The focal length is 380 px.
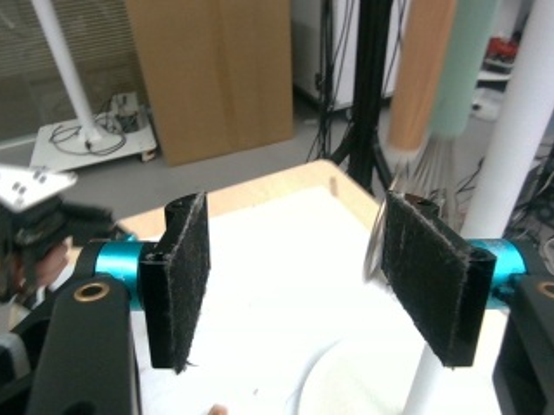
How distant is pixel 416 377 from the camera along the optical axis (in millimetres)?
302

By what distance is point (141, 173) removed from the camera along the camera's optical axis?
1.94 meters

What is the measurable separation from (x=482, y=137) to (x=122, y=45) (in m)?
2.11

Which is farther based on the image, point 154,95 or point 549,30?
point 154,95

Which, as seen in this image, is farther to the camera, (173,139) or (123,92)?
(123,92)

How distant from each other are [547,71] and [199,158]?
1.95m

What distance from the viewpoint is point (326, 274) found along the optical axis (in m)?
0.52

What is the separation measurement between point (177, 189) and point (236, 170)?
31.3cm

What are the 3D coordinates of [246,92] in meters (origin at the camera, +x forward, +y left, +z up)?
(1.905, 0.156, 0.585)

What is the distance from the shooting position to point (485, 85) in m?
2.49

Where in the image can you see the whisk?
(421,168)

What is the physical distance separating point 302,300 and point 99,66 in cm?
225.3

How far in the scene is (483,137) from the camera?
2.06 m

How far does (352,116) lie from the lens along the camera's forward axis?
1.47 metres

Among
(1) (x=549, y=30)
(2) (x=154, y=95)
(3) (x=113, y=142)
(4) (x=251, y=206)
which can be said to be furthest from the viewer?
(3) (x=113, y=142)

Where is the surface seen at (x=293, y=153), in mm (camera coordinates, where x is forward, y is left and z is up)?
(2027, -85, 292)

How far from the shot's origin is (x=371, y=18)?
124.7cm

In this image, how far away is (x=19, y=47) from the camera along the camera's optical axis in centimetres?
206.6
